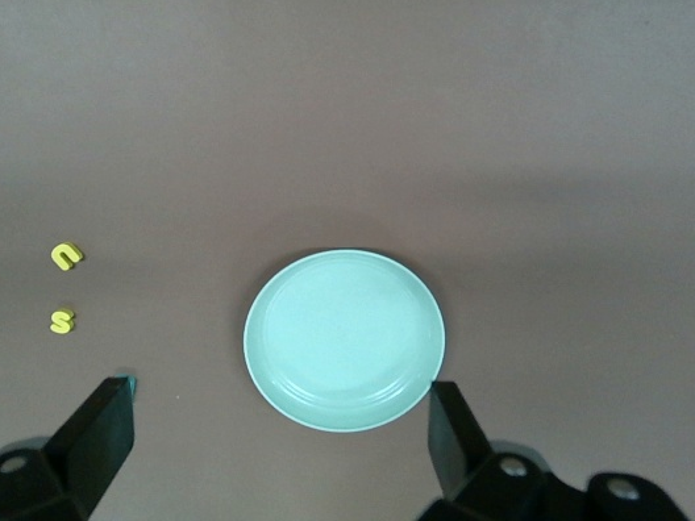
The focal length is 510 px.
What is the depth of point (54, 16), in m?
0.454
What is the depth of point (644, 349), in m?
0.524
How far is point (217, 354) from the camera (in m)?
0.532
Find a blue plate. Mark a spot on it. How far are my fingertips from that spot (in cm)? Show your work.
Where the fingertips would meet: at (285, 392), depth ~ 16.4 cm
Blue plate: at (344, 340), depth ~ 52.3 cm
Ahead = object depth - fingertip depth = 52.3 - 16.4 = 35.9 cm
Right of the fingertips ~ 3.7 cm
Down from the fingertips ~ 7.7 cm
Distance = sqrt(ahead**2 + right**2 + down**2) = sqrt(35.9**2 + 3.7**2 + 7.7**2) = 36.9 cm
